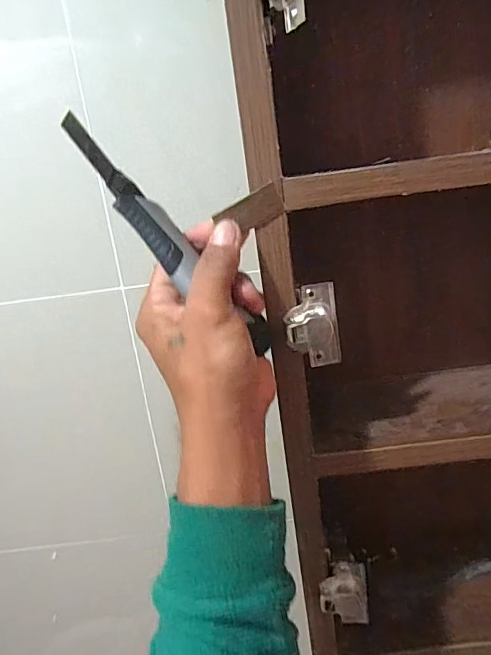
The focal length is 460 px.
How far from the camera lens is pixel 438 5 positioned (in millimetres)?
371

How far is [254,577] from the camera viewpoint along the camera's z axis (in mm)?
257

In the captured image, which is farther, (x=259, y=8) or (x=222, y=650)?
(x=259, y=8)

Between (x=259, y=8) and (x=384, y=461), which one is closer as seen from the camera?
(x=259, y=8)

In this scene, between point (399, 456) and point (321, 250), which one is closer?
point (399, 456)

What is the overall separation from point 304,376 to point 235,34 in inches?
9.27

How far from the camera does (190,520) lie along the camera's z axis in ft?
0.860

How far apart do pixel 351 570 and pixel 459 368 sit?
22.3cm

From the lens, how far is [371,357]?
45.7 centimetres

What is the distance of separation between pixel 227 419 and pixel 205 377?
0.091ft

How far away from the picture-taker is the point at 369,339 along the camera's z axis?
1.498 feet

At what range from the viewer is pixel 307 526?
0.388 m

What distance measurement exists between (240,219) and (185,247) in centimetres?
4.2

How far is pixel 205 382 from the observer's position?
0.273 metres

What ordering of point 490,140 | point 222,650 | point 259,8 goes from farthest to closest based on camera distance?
1. point 490,140
2. point 259,8
3. point 222,650

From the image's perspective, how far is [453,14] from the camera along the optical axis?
0.375 meters

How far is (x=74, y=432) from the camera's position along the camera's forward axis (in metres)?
0.733

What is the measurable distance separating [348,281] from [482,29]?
0.249 metres

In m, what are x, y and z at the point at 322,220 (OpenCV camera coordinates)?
(0.075, -0.104, 0.440)

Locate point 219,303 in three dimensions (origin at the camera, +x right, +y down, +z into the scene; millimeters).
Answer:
(-15, -15, 279)

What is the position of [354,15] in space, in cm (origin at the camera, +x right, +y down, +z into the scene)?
(9.2, -26.3, 37.1)

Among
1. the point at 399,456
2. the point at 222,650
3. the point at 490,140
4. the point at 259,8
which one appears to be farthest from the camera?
the point at 490,140

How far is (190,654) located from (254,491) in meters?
0.082
